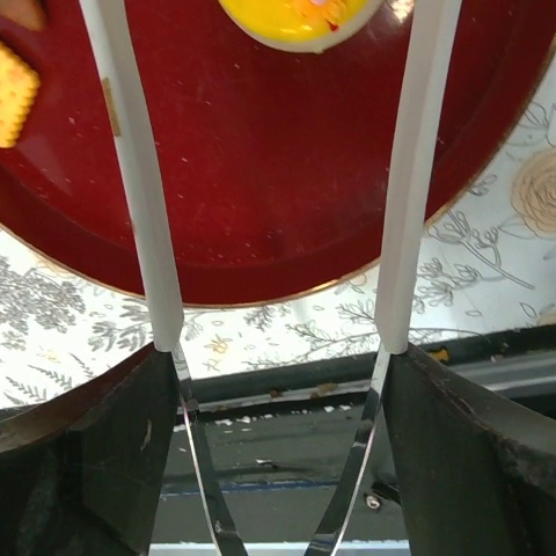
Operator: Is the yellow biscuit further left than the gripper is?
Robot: Yes
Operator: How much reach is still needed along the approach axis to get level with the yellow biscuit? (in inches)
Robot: 5.5 inches
